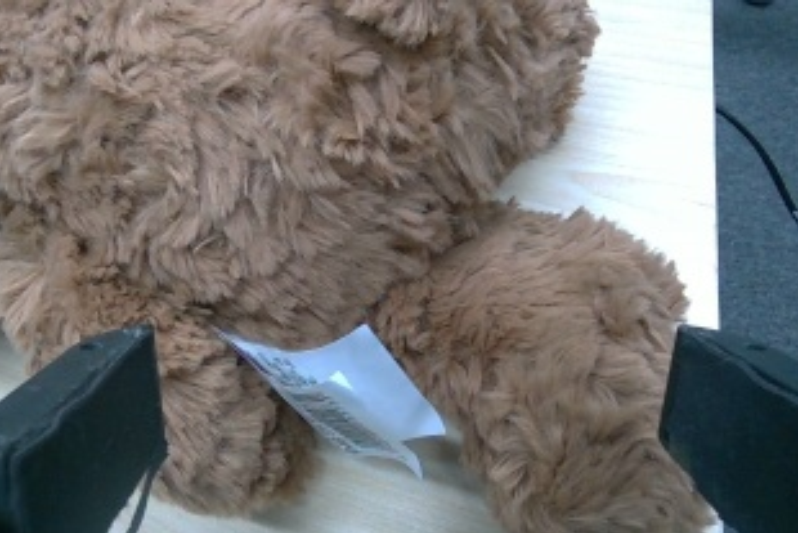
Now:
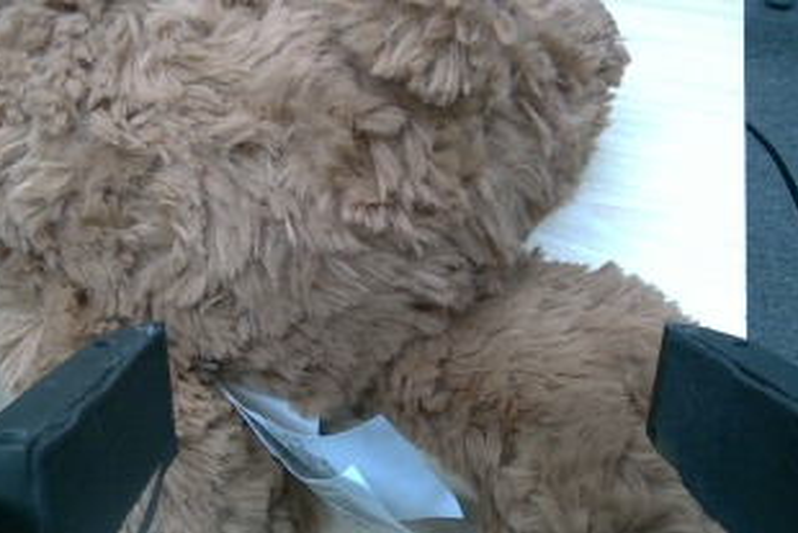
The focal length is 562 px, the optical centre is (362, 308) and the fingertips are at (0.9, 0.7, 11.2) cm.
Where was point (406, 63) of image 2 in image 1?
[377, 6]
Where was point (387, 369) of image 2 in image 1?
[373, 312]
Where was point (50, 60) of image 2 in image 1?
[48, 20]
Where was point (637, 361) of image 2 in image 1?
[604, 287]
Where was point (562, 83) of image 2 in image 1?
[528, 36]
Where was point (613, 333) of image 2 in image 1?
[583, 265]
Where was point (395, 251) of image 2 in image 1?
[374, 188]
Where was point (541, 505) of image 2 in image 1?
[520, 425]
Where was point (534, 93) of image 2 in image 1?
[499, 40]
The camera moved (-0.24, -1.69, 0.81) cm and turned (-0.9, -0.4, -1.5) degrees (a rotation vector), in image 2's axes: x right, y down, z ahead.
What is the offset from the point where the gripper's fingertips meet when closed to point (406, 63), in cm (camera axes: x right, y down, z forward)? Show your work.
Same point in image 1: (377, 6)
Lens distortion: small
Without the rotation = (377, 6) rotated by (0.9, 0.4, 1.5) degrees = (389, -5)
Parallax in y = -5 - 63 = -68 px
Pixels from centre = -5 - 308 = -313 px
Depth = (focal length * move down - pixels from centre * move ahead) / parallax = (562 * (-1.69) - (-313) * 0.81) / (-68) = (-949.78 - (-253.53)) / (-68) = -696.25 / (-68) = 10.2 cm
Right of the camera = (x - centre x) * depth / focal length = (406 - 362) * 10.2 / 562 = 0.8 cm
Down from the camera = (y - centre y) * depth / focal length = (63 - 308) * 10.2 / 562 = -4.4 cm
Offset = (right, down, depth) - fingertips = (0.8, -4.4, 10.2) - (0.9, 0.7, 11.2) = (-0.1, -5.1, -1.0) cm
Between the fingers? no
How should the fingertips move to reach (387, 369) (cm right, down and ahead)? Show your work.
Same point in image 1: (373, 312)
Lens distortion: small
Without the rotation = (373, 312) rotated by (0.9, 0.4, 1.5) degrees = (377, 304)
Parallax in y = 304 - 369 = -65 px
Pixels from centre = 304 - 308 = -4 px
Depth = (focal length * move down - pixels from centre * move ahead) / parallax = (562 * (-1.69) - (-4) * 0.81) / (-65) = (-949.78 - (-3.24)) / (-65) = -946.54 / (-65) = 14.6 cm
Right of the camera = (x - centre x) * depth / focal length = (387 - 362) * 14.6 / 562 = 0.6 cm
Down from the camera = (y - centre y) * depth / focal length = (369 - 308) * 14.6 / 562 = 1.6 cm
Offset = (right, down, depth) - fingertips = (0.6, 1.6, 14.6) - (0.9, 0.7, 11.2) = (-0.3, 0.9, 3.4) cm
Between the fingers? no
